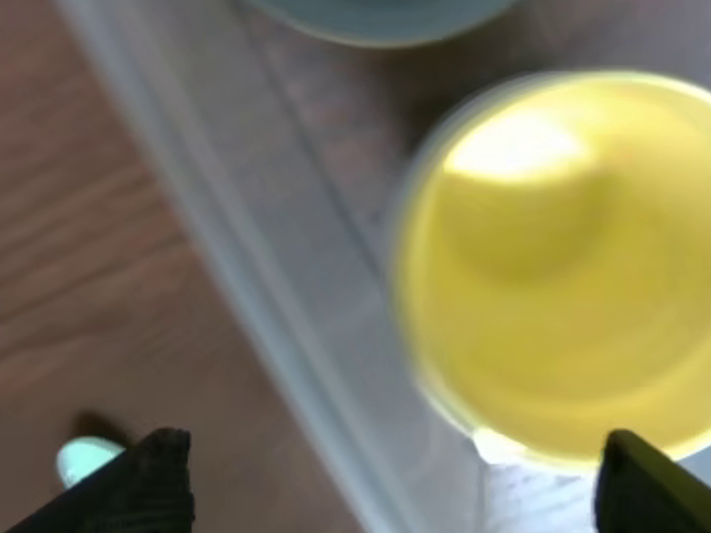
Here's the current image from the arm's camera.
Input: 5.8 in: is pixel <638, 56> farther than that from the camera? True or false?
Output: True.
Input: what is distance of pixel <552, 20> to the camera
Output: 8.8 in.
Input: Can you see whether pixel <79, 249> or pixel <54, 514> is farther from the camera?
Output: Pixel <79, 249>.
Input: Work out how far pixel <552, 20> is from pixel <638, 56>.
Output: 1.3 in.
